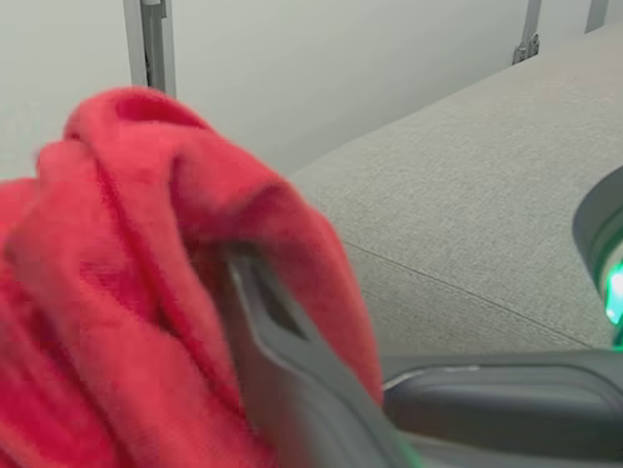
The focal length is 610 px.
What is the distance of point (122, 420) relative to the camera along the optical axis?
0.084m

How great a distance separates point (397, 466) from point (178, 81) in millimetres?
801

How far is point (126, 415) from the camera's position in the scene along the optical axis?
0.274ft

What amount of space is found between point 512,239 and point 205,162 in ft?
1.503

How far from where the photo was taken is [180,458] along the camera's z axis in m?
0.084

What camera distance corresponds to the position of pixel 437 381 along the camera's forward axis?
0.119m

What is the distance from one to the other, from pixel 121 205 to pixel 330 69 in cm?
101.5

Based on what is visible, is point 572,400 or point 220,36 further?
point 220,36

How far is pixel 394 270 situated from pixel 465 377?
414 mm

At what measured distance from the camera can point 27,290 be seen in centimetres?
8.6

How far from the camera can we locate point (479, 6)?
1.376 meters

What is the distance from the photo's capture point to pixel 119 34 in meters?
0.709

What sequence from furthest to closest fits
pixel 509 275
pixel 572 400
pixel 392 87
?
1. pixel 392 87
2. pixel 509 275
3. pixel 572 400

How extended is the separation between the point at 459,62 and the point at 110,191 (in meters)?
1.396

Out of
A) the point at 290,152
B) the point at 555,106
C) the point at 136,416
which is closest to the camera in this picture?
the point at 136,416

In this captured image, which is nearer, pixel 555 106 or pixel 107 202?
pixel 107 202

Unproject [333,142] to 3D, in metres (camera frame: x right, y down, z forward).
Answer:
(0.038, -0.166, 1.158)

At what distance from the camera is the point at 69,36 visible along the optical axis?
0.654 metres

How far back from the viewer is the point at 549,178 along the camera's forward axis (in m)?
0.590

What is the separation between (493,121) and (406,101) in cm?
60.1

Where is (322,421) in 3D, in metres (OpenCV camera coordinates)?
(0.001, 0.021, 0.073)

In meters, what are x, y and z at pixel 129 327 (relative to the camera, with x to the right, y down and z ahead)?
(-0.026, 0.014, 0.087)

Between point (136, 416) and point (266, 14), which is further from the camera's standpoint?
point (266, 14)
